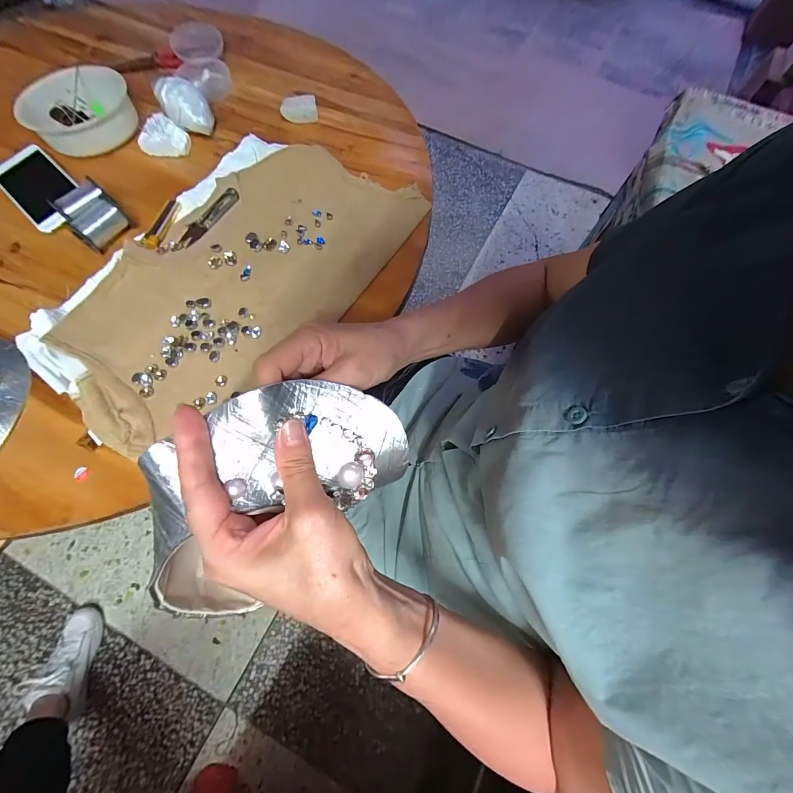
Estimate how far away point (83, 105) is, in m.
0.489
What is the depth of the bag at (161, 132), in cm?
50.8
